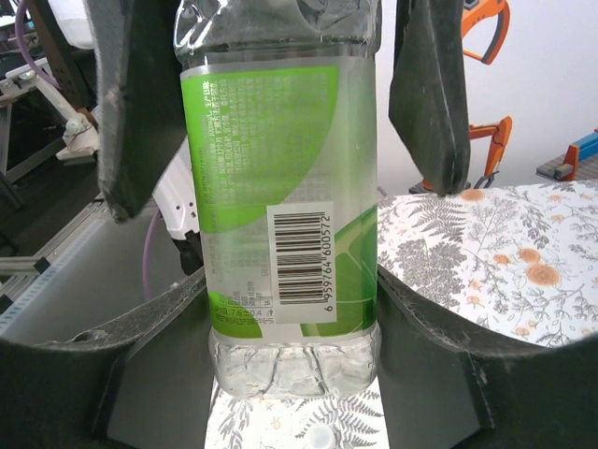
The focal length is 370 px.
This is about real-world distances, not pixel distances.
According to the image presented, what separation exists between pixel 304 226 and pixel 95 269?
0.81 meters

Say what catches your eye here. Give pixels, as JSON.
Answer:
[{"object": "small white cap", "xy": [318, 437]}]

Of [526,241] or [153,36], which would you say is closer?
[153,36]

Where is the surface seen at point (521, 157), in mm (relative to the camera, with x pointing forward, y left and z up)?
(716, -434, 128)

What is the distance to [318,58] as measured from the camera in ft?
0.28

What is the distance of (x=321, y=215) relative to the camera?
3.68 inches

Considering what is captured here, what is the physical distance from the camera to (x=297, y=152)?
0.294ft

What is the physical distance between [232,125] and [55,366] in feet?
0.22

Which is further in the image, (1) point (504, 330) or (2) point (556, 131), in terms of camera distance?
(2) point (556, 131)

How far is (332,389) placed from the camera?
10.6cm

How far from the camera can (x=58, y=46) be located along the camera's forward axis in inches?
13.74

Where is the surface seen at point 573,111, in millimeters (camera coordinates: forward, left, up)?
(649, -486, 198)

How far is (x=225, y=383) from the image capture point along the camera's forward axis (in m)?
0.08

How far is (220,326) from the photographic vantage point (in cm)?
8.3

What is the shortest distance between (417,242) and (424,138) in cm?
54.3

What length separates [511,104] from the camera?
658 mm

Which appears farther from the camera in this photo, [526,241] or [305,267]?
[526,241]

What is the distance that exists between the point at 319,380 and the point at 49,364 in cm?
8.4
